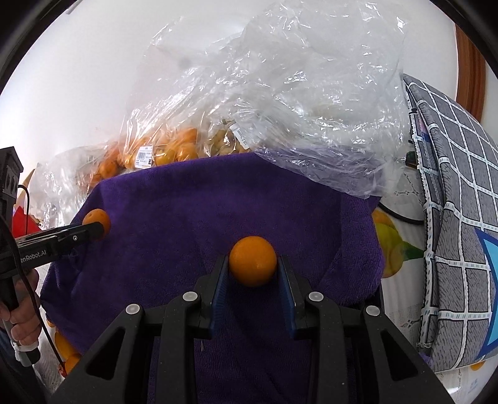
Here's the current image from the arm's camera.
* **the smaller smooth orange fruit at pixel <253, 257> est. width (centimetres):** 2.9
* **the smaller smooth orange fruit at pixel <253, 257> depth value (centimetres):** 11.0
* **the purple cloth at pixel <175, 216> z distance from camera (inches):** 7.3
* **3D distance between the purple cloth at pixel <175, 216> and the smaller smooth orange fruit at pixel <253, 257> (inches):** 4.4
